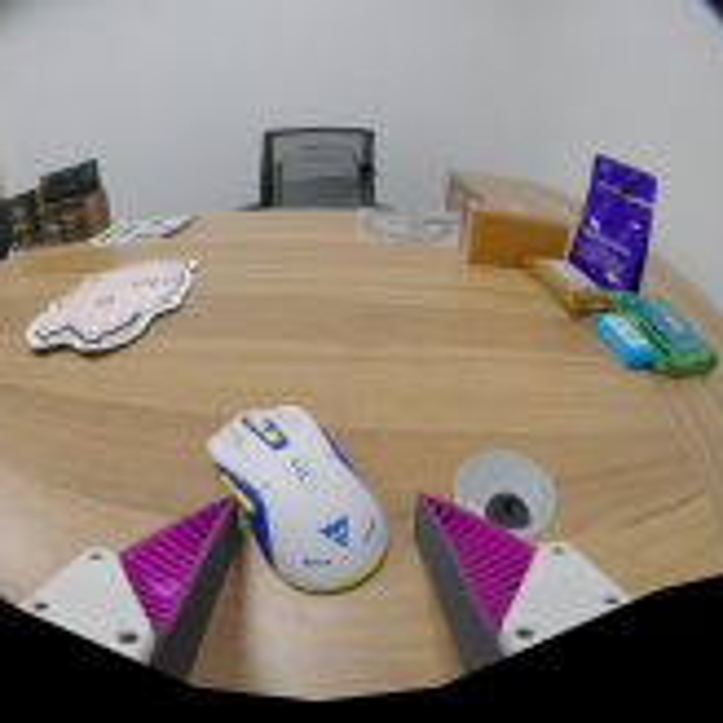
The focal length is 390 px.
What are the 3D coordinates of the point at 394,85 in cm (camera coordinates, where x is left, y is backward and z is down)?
(-17.9, -135.0, -118.1)

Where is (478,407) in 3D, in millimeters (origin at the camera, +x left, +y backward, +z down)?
(-86, -272, 34)

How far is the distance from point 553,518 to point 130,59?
2.24m

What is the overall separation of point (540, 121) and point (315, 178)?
112.4 centimetres

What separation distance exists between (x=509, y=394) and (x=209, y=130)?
1805 millimetres

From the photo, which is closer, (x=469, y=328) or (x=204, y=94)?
(x=469, y=328)

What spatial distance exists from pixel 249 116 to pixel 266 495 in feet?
5.85

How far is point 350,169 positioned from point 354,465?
118.6 centimetres

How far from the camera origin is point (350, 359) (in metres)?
0.31

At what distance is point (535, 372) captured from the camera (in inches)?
12.11

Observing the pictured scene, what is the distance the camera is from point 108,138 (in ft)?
4.68

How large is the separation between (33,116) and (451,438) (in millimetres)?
2669

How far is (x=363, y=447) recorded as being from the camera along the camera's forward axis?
0.24m

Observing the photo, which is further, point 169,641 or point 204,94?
point 204,94

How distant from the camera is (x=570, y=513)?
0.20m

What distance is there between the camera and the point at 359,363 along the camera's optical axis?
0.31 meters

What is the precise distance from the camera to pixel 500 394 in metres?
0.28

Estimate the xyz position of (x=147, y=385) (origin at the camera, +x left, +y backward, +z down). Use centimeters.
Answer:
(16.8, -27.3, 2.0)

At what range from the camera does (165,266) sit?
46.4 centimetres

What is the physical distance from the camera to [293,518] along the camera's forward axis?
16.4 centimetres

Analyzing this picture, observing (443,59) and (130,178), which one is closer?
(443,59)

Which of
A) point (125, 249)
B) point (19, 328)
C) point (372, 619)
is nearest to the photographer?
point (372, 619)

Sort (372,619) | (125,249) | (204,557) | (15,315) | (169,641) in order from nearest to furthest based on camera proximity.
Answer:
(169,641) < (204,557) < (372,619) < (15,315) < (125,249)
